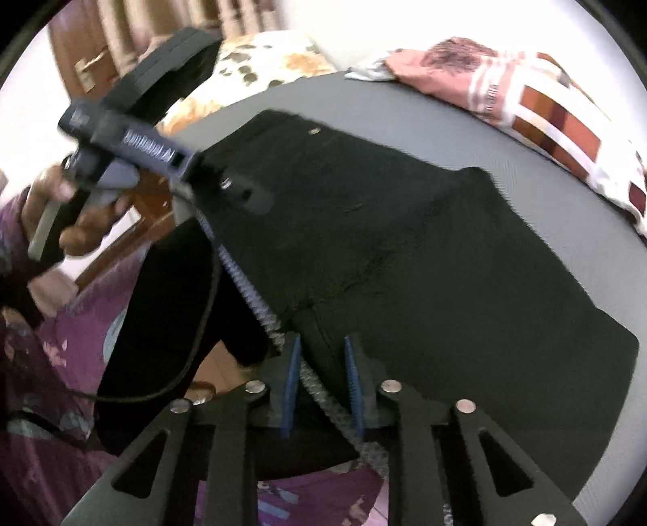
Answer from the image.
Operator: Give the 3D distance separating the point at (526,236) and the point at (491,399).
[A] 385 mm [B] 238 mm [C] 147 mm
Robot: C
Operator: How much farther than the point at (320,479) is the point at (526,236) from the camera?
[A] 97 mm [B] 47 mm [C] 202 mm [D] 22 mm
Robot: B
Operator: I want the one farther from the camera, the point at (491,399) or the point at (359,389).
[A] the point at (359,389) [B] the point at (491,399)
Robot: B
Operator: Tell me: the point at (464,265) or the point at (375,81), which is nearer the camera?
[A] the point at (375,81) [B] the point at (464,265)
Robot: B
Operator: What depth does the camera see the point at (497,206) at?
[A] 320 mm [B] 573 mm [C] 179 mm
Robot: C
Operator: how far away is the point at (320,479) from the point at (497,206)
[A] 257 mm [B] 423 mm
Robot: A
